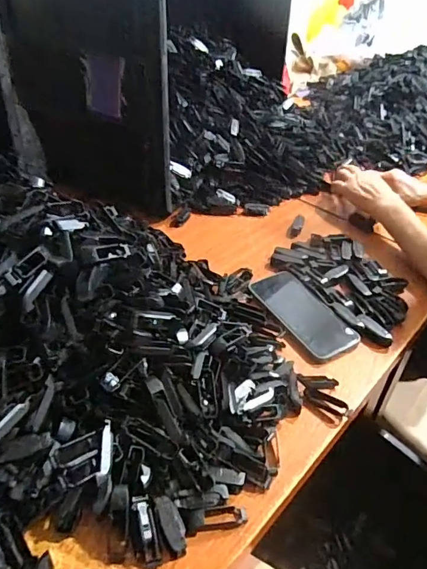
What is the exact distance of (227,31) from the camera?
1034 mm

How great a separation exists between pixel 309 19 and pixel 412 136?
2.713 ft

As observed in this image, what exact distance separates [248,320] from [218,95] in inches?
22.17

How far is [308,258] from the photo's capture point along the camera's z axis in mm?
723

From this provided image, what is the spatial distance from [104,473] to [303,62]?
1.55 m

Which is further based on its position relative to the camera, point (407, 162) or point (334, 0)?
point (334, 0)

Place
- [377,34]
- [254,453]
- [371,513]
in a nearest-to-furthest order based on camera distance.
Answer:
[254,453]
[371,513]
[377,34]

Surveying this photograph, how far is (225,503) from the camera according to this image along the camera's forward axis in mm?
426

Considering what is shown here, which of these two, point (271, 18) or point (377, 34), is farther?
point (377, 34)

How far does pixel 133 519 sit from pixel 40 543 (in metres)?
0.08

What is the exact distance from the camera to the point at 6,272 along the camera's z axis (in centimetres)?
42.1

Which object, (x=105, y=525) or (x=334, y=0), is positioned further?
(x=334, y=0)

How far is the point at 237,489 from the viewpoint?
0.44 meters

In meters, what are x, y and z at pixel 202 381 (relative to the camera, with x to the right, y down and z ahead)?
(-0.011, 0.101, 0.487)

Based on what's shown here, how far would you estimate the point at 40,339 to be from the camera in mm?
431

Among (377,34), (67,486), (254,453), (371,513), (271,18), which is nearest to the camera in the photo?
(67,486)

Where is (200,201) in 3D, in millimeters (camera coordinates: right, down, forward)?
(-24, -153, 831)

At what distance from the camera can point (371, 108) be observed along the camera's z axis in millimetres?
1245

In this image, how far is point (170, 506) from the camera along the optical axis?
1.357 feet

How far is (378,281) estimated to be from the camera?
2.258 feet

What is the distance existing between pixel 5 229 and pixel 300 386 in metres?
0.35

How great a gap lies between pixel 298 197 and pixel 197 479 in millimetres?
625

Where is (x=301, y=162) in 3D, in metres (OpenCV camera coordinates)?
(0.187, -0.259, 0.954)
